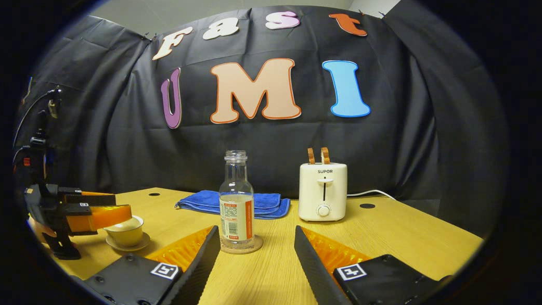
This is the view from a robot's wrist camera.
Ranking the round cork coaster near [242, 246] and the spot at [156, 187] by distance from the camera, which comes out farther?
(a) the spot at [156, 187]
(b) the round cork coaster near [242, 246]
a

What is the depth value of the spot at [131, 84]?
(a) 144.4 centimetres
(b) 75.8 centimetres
b

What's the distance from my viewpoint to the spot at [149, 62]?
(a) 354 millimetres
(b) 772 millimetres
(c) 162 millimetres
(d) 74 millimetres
b

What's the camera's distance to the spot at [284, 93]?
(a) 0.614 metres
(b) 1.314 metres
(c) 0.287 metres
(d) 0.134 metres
a

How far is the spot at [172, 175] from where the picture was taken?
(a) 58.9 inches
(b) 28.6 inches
b

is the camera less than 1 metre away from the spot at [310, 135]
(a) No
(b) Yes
b

